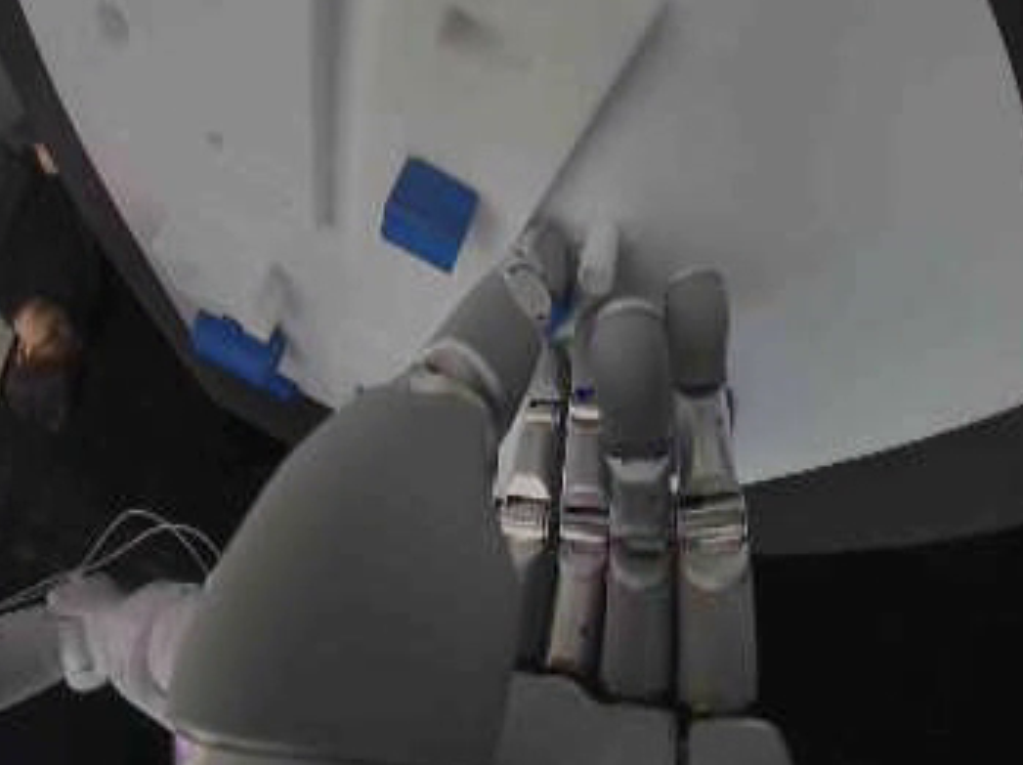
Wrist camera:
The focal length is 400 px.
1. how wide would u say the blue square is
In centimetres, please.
2.1
